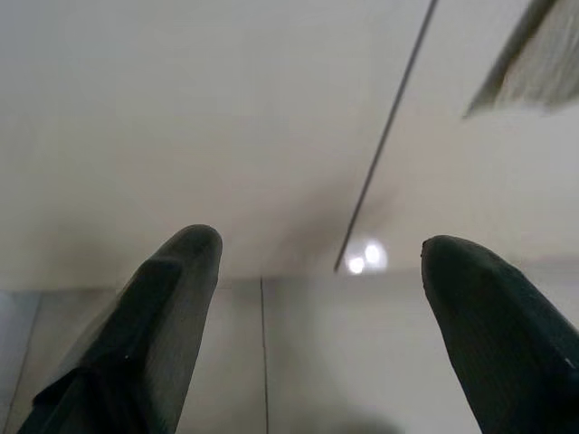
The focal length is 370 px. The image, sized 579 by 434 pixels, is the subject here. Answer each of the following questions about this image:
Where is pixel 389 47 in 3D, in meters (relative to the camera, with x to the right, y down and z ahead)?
(0.079, -0.141, 0.295)

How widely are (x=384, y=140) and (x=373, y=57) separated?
11.6 centimetres

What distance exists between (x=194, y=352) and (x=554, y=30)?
339 mm

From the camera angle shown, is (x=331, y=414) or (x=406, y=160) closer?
(x=406, y=160)

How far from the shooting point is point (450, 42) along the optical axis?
0.294 m

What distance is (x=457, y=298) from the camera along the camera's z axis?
8.3 centimetres

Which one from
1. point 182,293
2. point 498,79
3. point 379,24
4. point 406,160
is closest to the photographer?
point 182,293

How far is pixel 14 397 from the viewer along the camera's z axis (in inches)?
27.88

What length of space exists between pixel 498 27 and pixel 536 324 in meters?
0.307

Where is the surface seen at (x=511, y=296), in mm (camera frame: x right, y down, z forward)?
(41, 14, 67)

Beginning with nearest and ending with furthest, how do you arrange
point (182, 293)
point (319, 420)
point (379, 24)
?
point (182, 293), point (379, 24), point (319, 420)

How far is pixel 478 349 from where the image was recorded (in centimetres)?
7.5

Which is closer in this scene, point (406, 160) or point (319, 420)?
point (406, 160)

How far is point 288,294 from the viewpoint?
2.721ft

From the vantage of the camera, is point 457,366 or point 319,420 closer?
point 457,366

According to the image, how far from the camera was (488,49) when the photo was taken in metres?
0.303

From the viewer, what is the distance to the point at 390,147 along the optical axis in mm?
414

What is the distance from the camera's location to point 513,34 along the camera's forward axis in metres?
0.293

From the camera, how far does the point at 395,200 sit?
20.57 inches

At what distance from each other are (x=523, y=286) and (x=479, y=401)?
27mm

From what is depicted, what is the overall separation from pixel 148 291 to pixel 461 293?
0.217 ft

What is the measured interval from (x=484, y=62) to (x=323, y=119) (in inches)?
5.93

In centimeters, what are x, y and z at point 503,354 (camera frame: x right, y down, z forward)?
(3.9, 2.5, 6.7)
